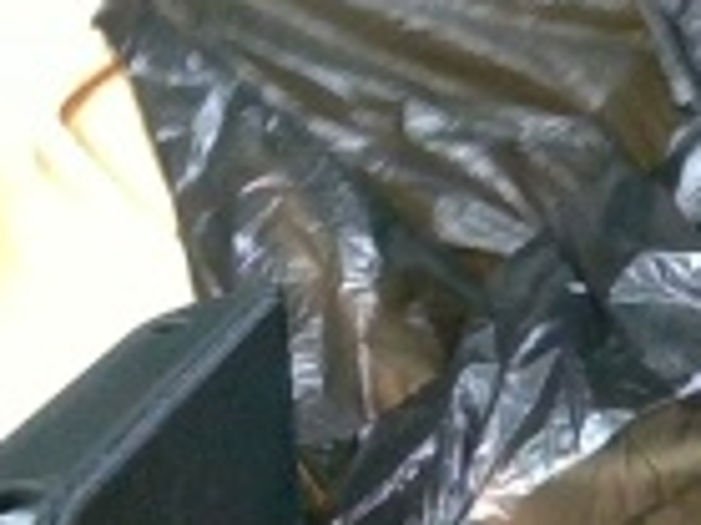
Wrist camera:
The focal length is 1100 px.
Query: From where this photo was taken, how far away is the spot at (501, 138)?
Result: 16.1 centimeters
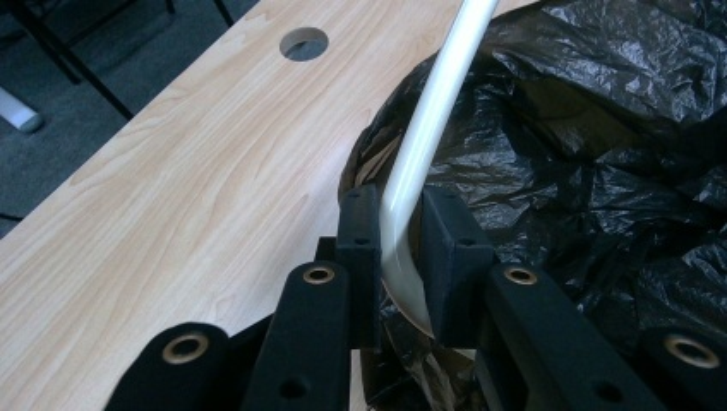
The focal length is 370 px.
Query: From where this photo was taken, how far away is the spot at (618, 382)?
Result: 4.8 centimeters
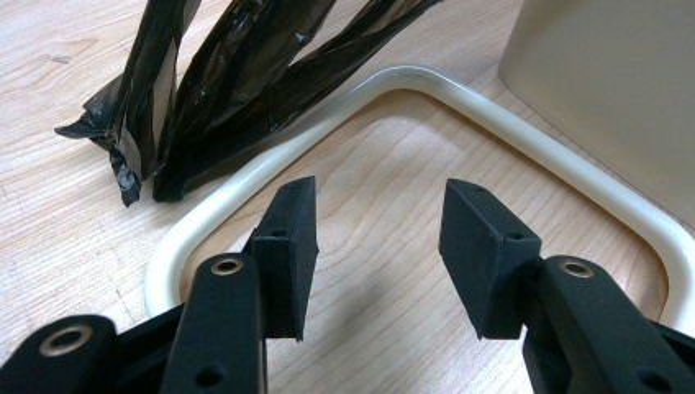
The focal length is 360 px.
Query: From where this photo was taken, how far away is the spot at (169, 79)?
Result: 11.7 centimeters
